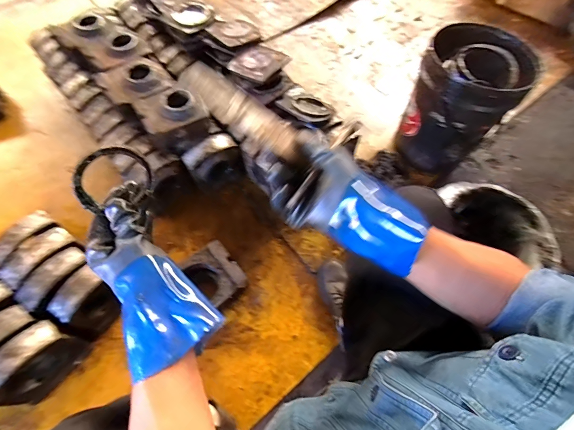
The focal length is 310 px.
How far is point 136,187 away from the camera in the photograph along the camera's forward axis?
1.412 ft

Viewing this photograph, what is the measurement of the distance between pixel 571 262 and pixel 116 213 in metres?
1.340

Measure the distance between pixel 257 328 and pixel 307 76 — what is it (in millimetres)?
1091

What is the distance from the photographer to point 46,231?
0.813 meters

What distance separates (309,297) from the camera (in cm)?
91.9

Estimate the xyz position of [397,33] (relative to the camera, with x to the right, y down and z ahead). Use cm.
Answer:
(57.2, -93.9, 161.0)

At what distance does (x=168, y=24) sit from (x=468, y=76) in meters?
0.980

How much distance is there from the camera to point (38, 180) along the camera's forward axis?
1055mm

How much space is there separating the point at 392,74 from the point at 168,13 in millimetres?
980

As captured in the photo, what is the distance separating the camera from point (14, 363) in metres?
0.663

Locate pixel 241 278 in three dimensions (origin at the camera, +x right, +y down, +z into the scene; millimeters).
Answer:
(-126, 177, 863)

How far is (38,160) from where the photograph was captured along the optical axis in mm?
1101

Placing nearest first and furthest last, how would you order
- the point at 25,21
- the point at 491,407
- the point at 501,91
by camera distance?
the point at 491,407 → the point at 501,91 → the point at 25,21

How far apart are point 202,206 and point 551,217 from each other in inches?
48.23

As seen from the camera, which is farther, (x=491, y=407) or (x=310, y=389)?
(x=310, y=389)

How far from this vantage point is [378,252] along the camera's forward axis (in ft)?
1.180

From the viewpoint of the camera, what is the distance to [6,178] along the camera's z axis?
1071 millimetres

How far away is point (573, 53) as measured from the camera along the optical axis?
173.2 centimetres

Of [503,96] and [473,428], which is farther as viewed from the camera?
[503,96]

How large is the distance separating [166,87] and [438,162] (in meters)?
0.937

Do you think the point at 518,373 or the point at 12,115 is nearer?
the point at 518,373

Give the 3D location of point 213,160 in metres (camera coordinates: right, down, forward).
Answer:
(-0.224, -0.166, 0.951)

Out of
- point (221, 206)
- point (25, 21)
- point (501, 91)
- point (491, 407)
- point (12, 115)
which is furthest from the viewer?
point (25, 21)
